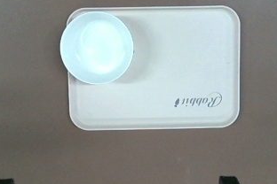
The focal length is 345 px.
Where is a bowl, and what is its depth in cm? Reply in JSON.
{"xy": [96, 47], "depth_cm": 59.8}
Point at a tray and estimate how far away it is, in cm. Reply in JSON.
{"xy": [191, 68], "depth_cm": 61.9}
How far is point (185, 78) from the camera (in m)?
0.620
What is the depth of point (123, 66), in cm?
58.4
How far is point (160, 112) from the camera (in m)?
0.625
